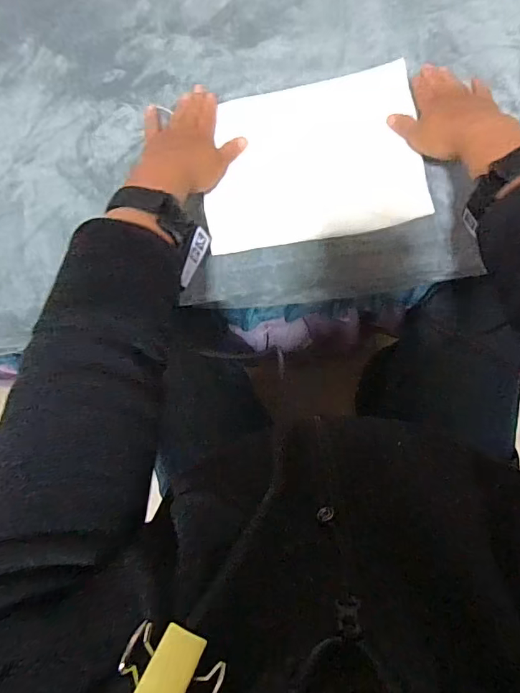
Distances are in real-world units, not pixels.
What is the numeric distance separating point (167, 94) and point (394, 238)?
1.026ft

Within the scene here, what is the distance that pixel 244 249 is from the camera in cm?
49.1

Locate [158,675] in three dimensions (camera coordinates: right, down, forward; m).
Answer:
(-0.035, 0.114, 0.154)

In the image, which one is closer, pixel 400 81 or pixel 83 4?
pixel 400 81

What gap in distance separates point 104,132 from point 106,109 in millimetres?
29

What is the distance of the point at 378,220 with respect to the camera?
0.467 m

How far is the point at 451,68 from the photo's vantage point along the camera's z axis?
0.484 m

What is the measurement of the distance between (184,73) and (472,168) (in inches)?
13.74

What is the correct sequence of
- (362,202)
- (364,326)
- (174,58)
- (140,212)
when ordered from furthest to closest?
(364,326) → (174,58) → (362,202) → (140,212)

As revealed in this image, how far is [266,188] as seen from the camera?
493 millimetres

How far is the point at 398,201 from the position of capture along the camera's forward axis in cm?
45.9

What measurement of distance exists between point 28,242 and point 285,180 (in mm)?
299

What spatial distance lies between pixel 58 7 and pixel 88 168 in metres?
0.221

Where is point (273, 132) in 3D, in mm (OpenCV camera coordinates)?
(17, -238, 500)

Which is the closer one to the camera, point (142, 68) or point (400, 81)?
point (400, 81)

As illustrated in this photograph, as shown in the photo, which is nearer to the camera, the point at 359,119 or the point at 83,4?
the point at 359,119

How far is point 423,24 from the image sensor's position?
49.8 cm

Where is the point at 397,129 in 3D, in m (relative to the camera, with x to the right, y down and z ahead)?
(0.145, -0.229, 0.466)

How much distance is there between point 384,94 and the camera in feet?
1.575

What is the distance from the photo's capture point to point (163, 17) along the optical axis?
542 millimetres

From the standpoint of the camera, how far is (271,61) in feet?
1.692

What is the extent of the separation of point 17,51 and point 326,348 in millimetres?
546

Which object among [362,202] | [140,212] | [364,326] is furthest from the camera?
[364,326]
